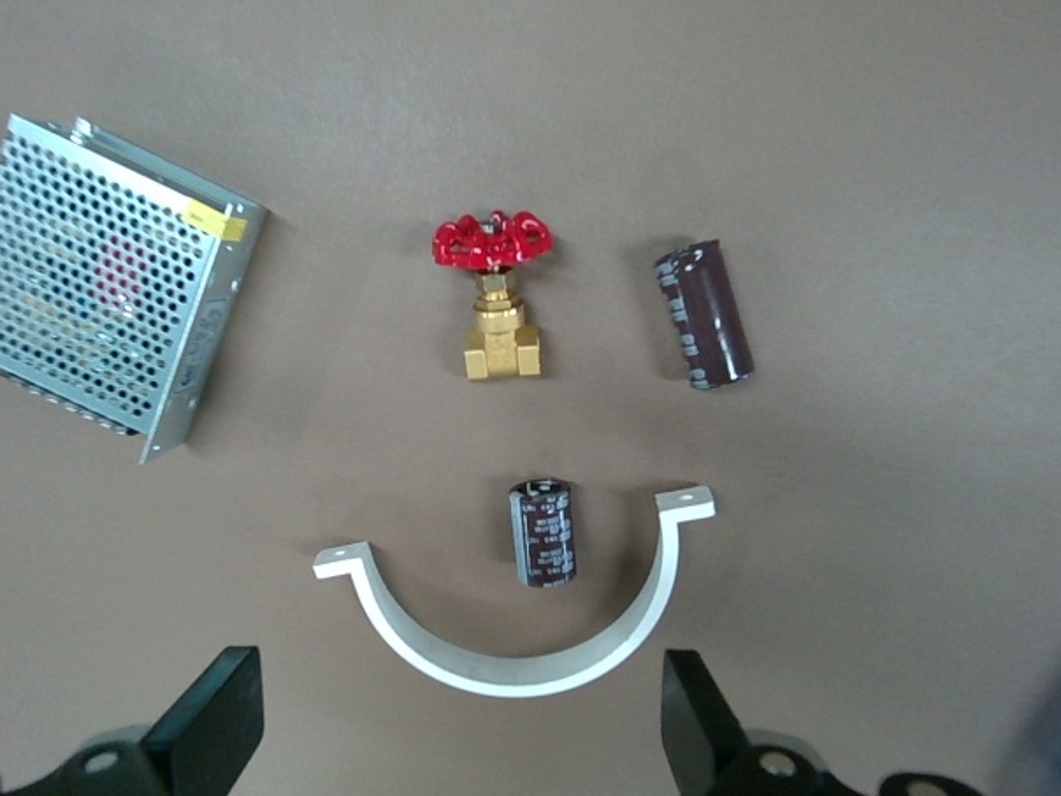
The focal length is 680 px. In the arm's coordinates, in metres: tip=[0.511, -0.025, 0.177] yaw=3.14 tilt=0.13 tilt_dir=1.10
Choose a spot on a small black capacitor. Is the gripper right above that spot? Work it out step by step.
Small black capacitor: pixel (541, 529)
Where the gripper would land: (506, 476)
Error right in the image: about 0.018 m
Error up in the image: about -0.019 m
Image right, in the arm's axes = (cos(yaw), sin(yaw)) = (cos(3.14), sin(3.14)) = (-1.000, 0.002)
Image up, in the arm's axes = (-sin(yaw), cos(yaw)) = (-0.002, -1.000)
Move = error right * image right + error up * image up = 0.018 * (-1.000, 0.002) + (-0.019) * (-0.002, -1.000) = (-0.018, 0.019) m
Goal = tip + move = (0.511, -0.025) + (-0.018, 0.019) = (0.493, -0.006) m
Distance to move = sqrt((-0.018)^2 + 0.019^2) = 0.026 m
Lined up (within 0.02 m)? 0.026 >= 0.02, so no
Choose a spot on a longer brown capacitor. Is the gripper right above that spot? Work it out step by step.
Longer brown capacitor: pixel (707, 317)
Where the gripper would land: (506, 476)
Error right in the image: about 0.091 m
Error up in the image: about 0.079 m
Image right, in the arm's axes = (cos(yaw), sin(yaw)) = (cos(3.14), sin(3.14)) = (-1.000, 0.002)
Image up, in the arm's axes = (-sin(yaw), cos(yaw)) = (-0.002, -1.000)
Move = error right * image right + error up * image up = 0.091 * (-1.000, 0.002) + 0.079 * (-0.002, -1.000) = (-0.091, -0.079) m
Goal = tip + move = (0.511, -0.025) + (-0.091, -0.079) = (0.420, -0.104) m
Distance to move = sqrt((-0.091)^2 + (-0.079)^2) = 0.121 m
Lined up (within 0.02 m)? 0.121 >= 0.02, so no
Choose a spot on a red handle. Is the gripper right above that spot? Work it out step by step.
Red handle: pixel (496, 245)
Where the gripper would land: (506, 476)
Error right in the image: about 0.001 m
Error up in the image: about 0.111 m
Image right, in the arm's axes = (cos(yaw), sin(yaw)) = (cos(3.14), sin(3.14)) = (-1.000, 0.002)
Image up, in the arm's axes = (-sin(yaw), cos(yaw)) = (-0.002, -1.000)
Move = error right * image right + error up * image up = 0.001 * (-1.000, 0.002) + 0.111 * (-0.002, -1.000) = (-0.001, -0.111) m
Goal = tip + move = (0.511, -0.025) + (-0.001, -0.111) = (0.510, -0.136) m
Distance to move = sqrt((-0.001)^2 + (-0.111)^2) = 0.111 m
Lined up (within 0.02 m)? 0.111 >= 0.02, so no
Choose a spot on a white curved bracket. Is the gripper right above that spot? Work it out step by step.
White curved bracket: pixel (515, 673)
Where the gripper would land: (506, 476)
Error right in the image: about 0.003 m
Error up in the image: about -0.106 m
Image right, in the arm's axes = (cos(yaw), sin(yaw)) = (cos(3.14), sin(3.14)) = (-1.000, 0.002)
Image up, in the arm's axes = (-sin(yaw), cos(yaw)) = (-0.002, -1.000)
Move = error right * image right + error up * image up = 0.003 * (-1.000, 0.002) + (-0.106) * (-0.002, -1.000) = (-0.003, 0.106) m
Goal = tip + move = (0.511, -0.025) + (-0.003, 0.106) = (0.508, 0.081) m
Distance to move = sqrt((-0.003)^2 + 0.106^2) = 0.106 m
Lined up (within 0.02 m)? 0.106 >= 0.02, so no
